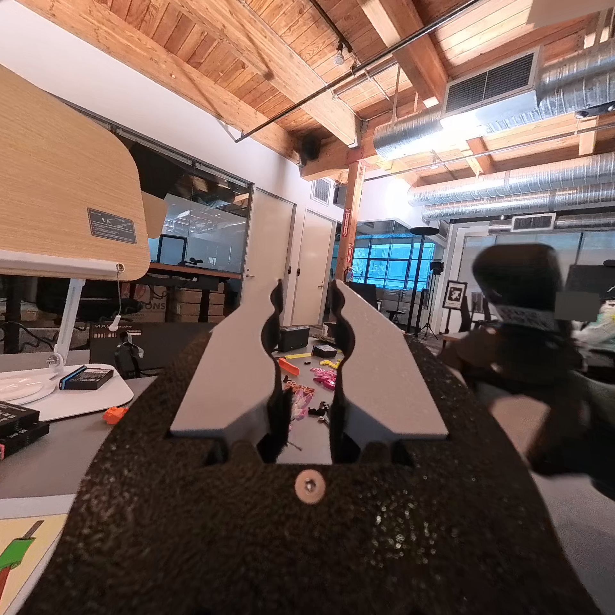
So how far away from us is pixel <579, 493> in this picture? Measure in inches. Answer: 10.8
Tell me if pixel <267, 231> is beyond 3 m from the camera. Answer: yes
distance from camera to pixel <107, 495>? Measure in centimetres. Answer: 5.2
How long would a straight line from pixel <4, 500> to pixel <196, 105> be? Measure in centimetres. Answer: 460.5
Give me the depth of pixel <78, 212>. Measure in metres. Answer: 0.345
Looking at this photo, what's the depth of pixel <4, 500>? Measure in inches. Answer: 7.0
